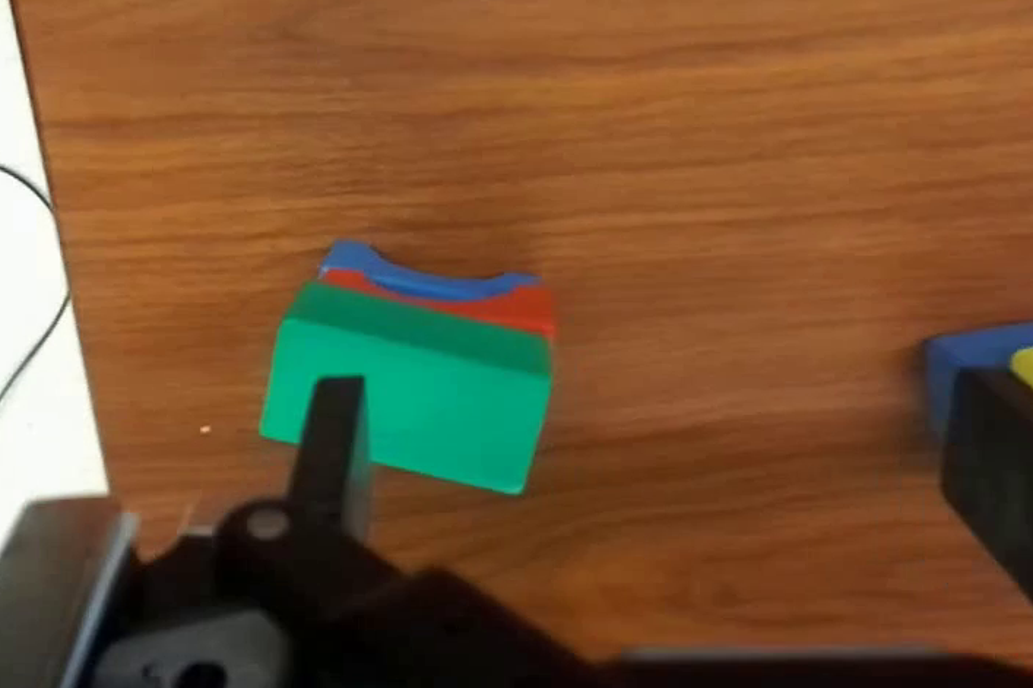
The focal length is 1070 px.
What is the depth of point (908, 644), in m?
0.338
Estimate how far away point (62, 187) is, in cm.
30.3
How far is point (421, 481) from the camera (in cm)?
32.7
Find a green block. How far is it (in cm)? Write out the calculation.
Pixel: (458, 373)
Edge pixels: (274, 355), (542, 419)
Size in the image = sqrt((542 - 274)**2 + (419 - 355)**2) = 276 px
Real size ~ 5.8 cm
Depth = focal length * real size / size in the image = 1070 * 5.8 / 276 = 22.5 cm
